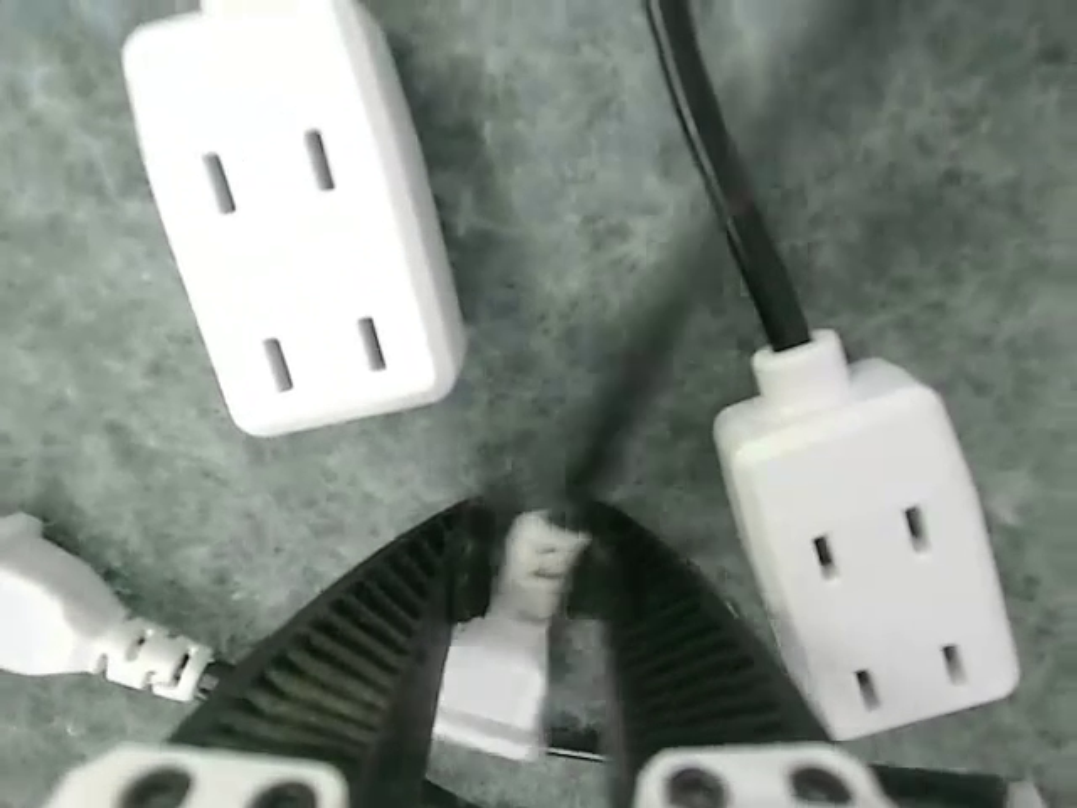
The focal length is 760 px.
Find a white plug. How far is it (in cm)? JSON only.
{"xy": [281, 155], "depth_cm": 9.4}
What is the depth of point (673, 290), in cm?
11.4
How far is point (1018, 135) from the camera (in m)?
0.103
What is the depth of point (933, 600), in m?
0.105
